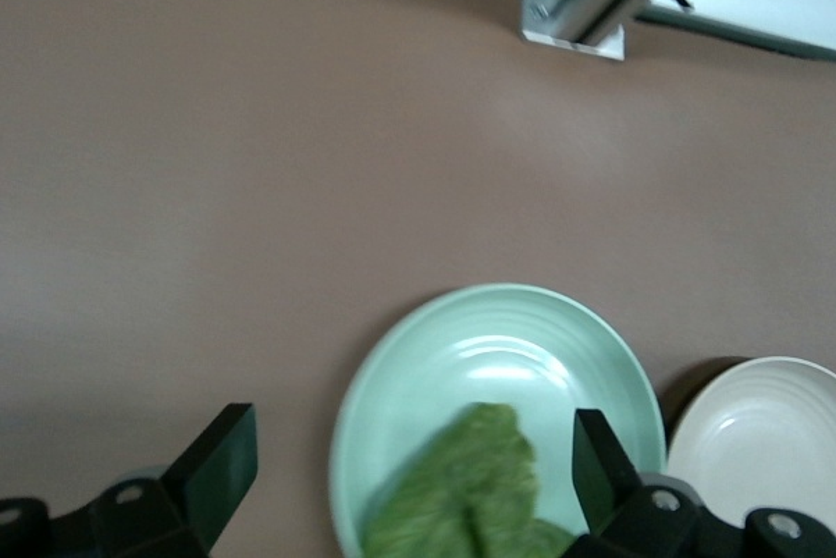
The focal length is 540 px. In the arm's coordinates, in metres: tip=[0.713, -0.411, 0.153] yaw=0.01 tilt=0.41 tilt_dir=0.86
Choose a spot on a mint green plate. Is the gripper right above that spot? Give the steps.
Mint green plate: pixel (520, 345)
Going straight down, the gripper lands at: (364, 397)
Offset right in the image: about 0.096 m
Offset up in the image: about 0.026 m
Image right, in the arm's axes = (cos(yaw), sin(yaw)) = (cos(0.01), sin(0.01)) = (1.000, 0.010)
Image up, in the arm's axes = (-sin(yaw), cos(yaw)) = (-0.010, 1.000)
Move = offset right * image right + offset up * image up = 0.096 * (1.000, 0.010) + 0.026 * (-0.010, 1.000) = (0.096, 0.027) m
Goal = tip + move = (0.713, -0.411) + (0.096, 0.027) = (0.809, -0.384) m
Length of the move = sqrt(0.096^2 + 0.027^2) = 0.100 m
Lined up (within 0.02 m)? 0.100 >= 0.02, so no
